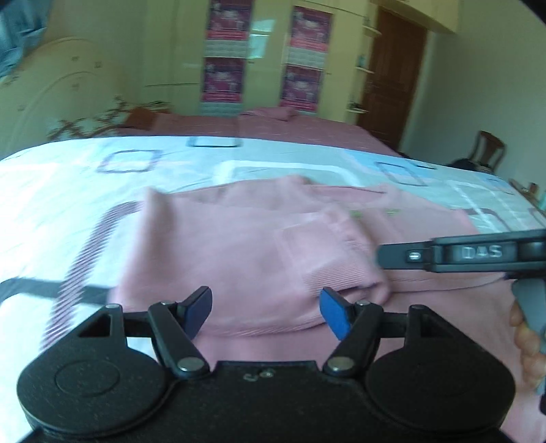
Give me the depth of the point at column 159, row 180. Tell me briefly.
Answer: 33.6 centimeters or so.
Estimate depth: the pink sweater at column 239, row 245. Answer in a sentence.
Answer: I'd estimate 24.0 centimeters.
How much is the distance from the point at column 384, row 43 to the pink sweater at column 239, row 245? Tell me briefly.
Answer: Approximately 339.4 centimeters.
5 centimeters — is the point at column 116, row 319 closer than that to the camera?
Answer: No
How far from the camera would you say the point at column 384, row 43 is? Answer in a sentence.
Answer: The depth is 222.3 centimeters.
